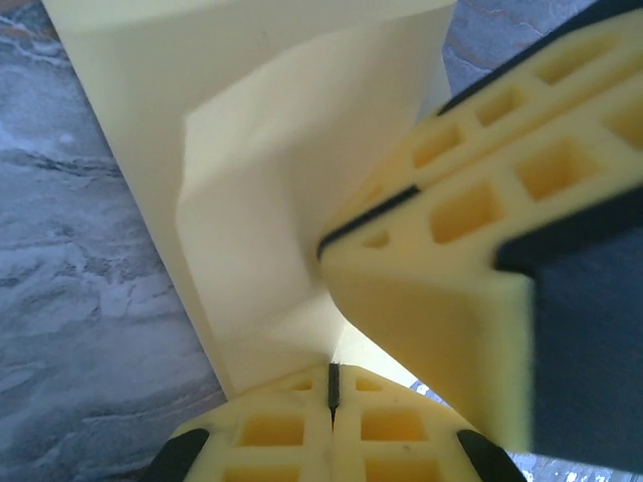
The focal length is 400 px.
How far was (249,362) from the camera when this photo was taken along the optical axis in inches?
3.22

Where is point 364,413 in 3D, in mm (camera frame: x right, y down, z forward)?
(7, 30, 69)

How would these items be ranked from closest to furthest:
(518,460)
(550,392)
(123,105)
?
(550,392) < (123,105) < (518,460)

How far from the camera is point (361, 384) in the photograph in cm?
8.0

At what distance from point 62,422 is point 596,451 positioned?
0.080 m

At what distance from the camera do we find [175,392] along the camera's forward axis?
2.95 inches

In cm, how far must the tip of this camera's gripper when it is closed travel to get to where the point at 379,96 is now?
7.1

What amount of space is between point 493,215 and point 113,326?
64 mm

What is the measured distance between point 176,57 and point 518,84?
59 mm

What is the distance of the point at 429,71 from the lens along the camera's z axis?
107 millimetres

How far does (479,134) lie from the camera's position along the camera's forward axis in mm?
63

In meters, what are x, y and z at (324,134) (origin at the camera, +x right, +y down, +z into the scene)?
(-0.001, -0.023, 0.086)

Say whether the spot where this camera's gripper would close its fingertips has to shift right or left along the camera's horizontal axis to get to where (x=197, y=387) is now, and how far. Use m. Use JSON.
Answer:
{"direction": "left", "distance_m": 0.027}

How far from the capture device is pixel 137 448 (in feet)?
0.234

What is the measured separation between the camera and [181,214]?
71mm

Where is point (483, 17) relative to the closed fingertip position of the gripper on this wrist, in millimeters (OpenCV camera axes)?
(50, -107, 33)

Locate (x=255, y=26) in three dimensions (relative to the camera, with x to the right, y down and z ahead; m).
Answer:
(-0.014, -0.042, 0.077)

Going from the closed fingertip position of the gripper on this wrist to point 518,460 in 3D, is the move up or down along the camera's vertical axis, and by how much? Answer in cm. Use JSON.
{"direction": "down", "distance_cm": 5.1}

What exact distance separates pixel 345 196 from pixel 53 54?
59mm

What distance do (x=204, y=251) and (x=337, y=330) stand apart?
3.7cm

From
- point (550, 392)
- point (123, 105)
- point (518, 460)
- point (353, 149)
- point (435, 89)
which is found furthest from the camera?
point (518, 460)

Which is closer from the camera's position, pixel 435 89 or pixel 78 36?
pixel 78 36

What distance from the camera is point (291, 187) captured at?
0.271 feet

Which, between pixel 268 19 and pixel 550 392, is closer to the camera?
pixel 550 392

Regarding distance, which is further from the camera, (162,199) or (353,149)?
(353,149)

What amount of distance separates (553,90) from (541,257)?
33mm

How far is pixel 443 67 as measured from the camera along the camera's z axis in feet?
0.378
